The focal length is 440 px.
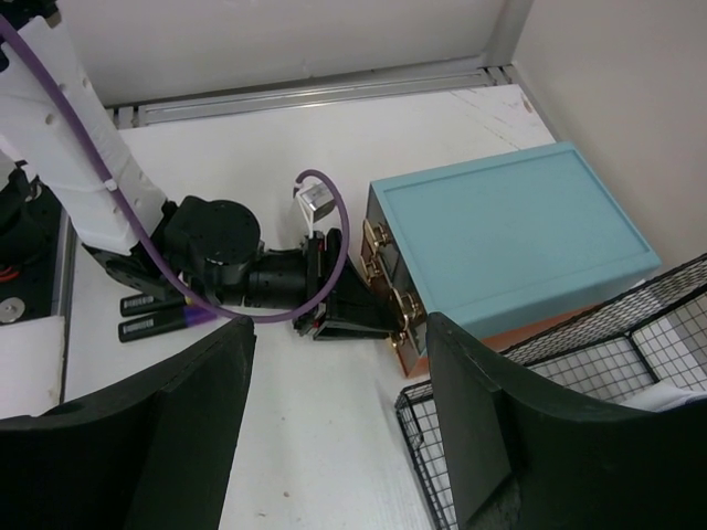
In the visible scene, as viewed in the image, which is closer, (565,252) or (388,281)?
(565,252)

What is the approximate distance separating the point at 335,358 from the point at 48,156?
320mm

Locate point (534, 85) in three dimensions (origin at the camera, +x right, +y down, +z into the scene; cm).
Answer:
(30.5, -31.3, 74.2)

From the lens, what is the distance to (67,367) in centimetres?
46.0

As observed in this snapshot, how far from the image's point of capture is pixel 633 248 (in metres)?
0.40

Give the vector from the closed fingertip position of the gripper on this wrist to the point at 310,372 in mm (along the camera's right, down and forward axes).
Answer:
(-43, 94, 325)

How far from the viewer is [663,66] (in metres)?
0.50

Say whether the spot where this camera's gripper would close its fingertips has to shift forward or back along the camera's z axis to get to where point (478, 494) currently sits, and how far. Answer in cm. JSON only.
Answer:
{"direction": "back", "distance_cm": 6.1}

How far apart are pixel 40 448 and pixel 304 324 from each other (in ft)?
1.27

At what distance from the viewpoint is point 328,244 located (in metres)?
0.45

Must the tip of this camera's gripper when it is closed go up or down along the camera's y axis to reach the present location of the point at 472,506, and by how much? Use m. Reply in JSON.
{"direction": "down", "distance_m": 0.032}

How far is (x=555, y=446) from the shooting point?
5.3cm

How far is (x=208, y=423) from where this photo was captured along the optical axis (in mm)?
102

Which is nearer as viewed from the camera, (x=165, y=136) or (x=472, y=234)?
(x=472, y=234)

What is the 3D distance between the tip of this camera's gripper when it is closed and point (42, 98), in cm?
23.5

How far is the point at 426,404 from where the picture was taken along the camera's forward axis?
463mm

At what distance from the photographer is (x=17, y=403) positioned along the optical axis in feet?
1.44

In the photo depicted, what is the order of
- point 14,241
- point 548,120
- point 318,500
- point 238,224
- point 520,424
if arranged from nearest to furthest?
point 520,424 → point 238,224 → point 318,500 → point 14,241 → point 548,120

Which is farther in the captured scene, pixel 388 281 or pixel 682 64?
pixel 682 64

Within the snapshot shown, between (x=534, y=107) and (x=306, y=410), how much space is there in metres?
0.60

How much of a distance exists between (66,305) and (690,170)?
0.73m

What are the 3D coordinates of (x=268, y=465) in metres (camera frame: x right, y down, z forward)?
(-0.085, 0.193, 0.425)

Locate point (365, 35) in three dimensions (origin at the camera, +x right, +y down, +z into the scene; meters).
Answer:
(0.017, -0.411, 0.768)

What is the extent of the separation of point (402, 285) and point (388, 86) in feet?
1.53

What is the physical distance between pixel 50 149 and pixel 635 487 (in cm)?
33.8

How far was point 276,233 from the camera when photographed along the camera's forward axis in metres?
0.56

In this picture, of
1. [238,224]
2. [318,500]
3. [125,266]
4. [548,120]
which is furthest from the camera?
[548,120]
